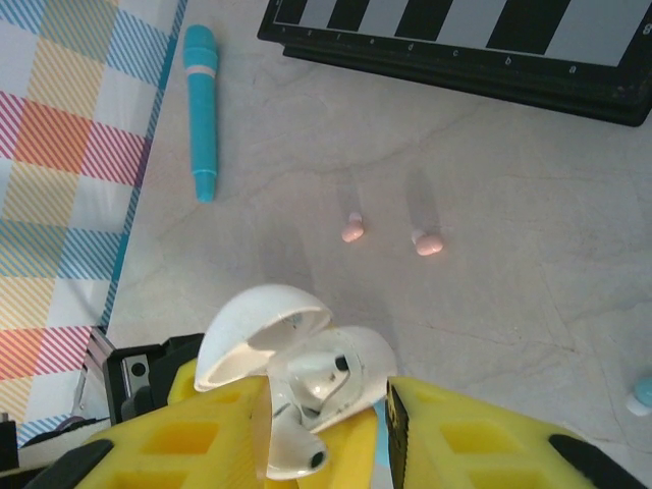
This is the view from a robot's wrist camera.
Question: How big is the sideways gap from the hand to the pale pink earbud at pixel (x=429, y=243), and which way? Reply in plain English.
Answer: The side offset from the fingertips to the pale pink earbud at pixel (x=429, y=243) works out to 82 millimetres right.

Question: Find the depth of the pale pink earbud at pixel (x=429, y=243). Reply in plain English.
Answer: The pale pink earbud at pixel (x=429, y=243) has a depth from the camera of 314 millimetres.

